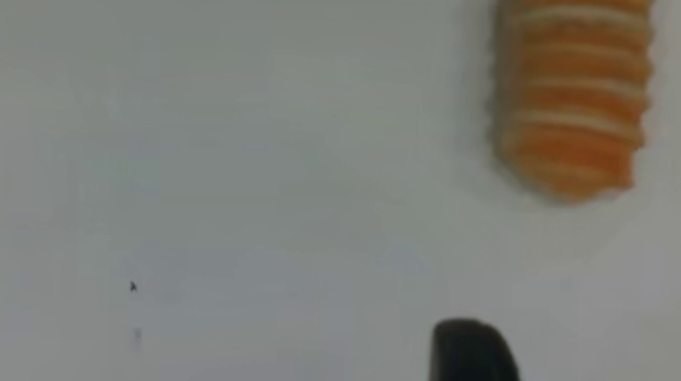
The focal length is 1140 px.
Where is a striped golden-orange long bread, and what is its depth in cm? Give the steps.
Location: (577, 28)
Endpoints: (494, 31), (651, 35)
Size in the image = √((651 − 494)² + (35 − 31)²) = 157 px
Actual size ≈ 6.4 cm
Distance = focal length × actual size / size in the image = 1140 × 6.4 / 157 = 46.5 cm
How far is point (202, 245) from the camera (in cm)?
49.2
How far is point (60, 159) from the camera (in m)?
0.507
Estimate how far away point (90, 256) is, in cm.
49.3
